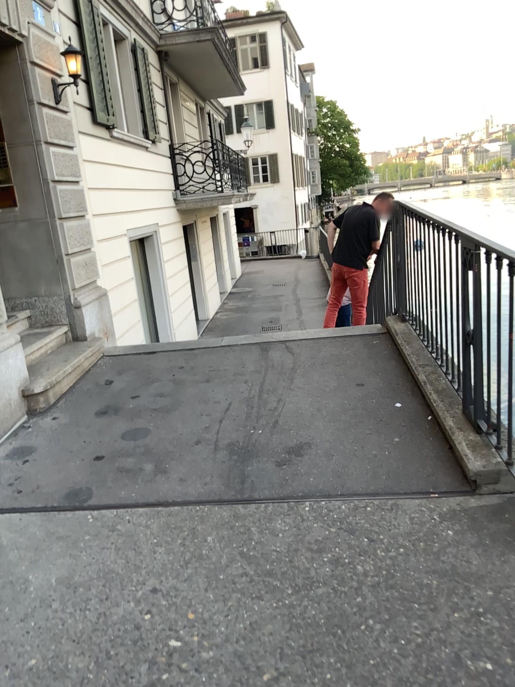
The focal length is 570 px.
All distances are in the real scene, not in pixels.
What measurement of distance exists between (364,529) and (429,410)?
4.28 ft

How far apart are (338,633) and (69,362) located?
3.37 metres

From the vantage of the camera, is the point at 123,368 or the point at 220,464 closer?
the point at 220,464

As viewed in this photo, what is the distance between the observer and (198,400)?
4.00 m

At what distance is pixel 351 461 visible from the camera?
305cm

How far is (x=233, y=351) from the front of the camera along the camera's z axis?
494cm

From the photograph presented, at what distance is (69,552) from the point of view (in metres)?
2.48

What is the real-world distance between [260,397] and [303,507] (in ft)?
4.37

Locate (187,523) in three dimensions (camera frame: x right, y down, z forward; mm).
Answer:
(-327, 840, 2635)

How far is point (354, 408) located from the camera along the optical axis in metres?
3.66

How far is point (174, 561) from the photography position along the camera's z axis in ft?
7.79

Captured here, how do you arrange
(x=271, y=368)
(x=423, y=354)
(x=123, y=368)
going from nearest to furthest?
1. (x=423, y=354)
2. (x=271, y=368)
3. (x=123, y=368)

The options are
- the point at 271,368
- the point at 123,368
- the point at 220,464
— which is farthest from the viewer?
the point at 123,368

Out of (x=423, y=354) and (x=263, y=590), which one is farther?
(x=423, y=354)

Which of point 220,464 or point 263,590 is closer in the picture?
point 263,590

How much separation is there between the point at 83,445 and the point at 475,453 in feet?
7.38

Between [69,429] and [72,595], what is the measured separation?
169 centimetres

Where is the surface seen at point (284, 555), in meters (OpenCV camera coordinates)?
(0.11, 0.88, 2.34)

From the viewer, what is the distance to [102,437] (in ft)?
11.8

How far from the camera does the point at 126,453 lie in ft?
11.0

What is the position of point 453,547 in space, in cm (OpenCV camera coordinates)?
(79, 83, 231)

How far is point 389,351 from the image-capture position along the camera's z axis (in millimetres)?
4637

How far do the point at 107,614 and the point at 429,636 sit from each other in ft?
3.73
